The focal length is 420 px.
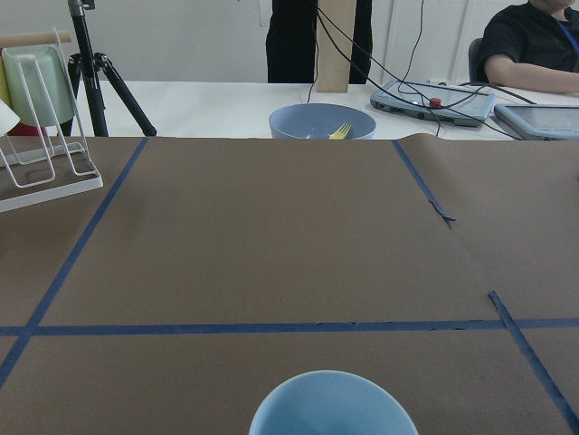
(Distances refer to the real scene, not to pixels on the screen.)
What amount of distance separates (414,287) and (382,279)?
31 mm

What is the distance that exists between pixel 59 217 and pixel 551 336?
503 mm

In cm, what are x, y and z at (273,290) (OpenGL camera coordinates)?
(-1.5, -6.5, -38.7)

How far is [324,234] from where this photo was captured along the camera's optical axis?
463 mm

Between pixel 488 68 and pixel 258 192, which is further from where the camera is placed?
pixel 488 68

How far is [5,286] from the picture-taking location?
1.246ft

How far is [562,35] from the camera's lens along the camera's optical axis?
141.7cm

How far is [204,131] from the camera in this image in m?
0.958

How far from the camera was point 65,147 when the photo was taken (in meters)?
0.518

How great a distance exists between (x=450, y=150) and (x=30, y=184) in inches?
23.19

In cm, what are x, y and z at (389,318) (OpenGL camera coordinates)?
(8.6, -8.5, -36.2)

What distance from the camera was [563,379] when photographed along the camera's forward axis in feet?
1.034

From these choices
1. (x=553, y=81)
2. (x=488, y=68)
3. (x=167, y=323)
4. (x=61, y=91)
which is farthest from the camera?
(x=488, y=68)

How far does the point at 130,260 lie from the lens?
415 millimetres

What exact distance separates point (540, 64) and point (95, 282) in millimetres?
1572

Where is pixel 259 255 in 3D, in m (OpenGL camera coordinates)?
(-0.031, -0.036, -0.429)

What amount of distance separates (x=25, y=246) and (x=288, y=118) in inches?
20.51

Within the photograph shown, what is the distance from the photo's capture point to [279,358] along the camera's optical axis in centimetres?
32.4

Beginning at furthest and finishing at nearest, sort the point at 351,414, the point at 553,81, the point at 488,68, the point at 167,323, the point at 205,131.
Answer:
the point at 488,68
the point at 553,81
the point at 205,131
the point at 167,323
the point at 351,414

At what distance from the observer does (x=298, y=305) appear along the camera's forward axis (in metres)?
0.371

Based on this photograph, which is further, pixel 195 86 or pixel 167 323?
pixel 195 86

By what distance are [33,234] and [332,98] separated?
0.911 metres

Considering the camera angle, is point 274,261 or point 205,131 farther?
point 205,131
